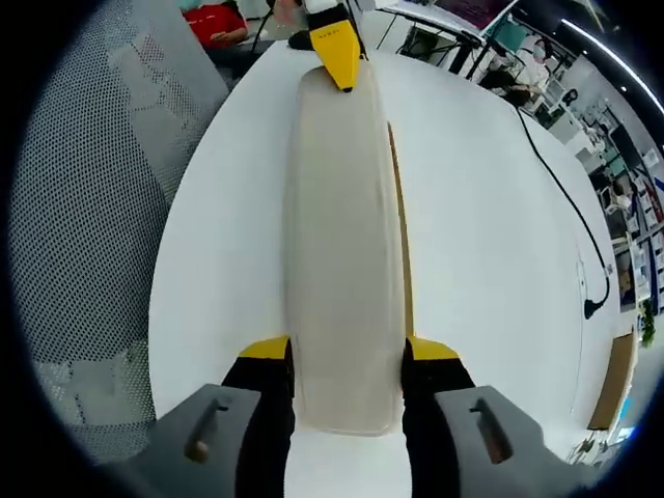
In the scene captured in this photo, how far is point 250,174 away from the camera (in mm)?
175

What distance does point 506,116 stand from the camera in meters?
0.33

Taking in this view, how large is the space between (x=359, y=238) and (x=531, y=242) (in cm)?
25.5

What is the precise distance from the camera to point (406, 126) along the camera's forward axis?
0.23 m

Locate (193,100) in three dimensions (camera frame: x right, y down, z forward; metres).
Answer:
(-0.174, -0.166, 0.168)

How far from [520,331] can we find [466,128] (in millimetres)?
281

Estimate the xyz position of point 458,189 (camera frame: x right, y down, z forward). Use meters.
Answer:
(0.121, -0.057, 0.205)

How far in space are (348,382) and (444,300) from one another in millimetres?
109

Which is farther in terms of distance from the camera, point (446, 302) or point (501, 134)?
point (501, 134)

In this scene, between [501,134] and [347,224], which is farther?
[501,134]

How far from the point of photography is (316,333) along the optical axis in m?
0.10

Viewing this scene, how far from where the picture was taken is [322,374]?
3.62 inches

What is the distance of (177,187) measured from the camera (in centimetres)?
17.5

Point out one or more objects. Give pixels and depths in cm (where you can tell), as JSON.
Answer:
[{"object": "mesh chair", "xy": [93, 197]}, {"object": "lid", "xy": [342, 249], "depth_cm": 9.8}]

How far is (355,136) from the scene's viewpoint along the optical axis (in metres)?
0.10

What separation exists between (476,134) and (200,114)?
14.87 inches

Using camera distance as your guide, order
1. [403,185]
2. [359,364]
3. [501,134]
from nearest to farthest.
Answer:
[359,364] < [403,185] < [501,134]

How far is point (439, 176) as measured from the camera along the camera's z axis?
0.675ft
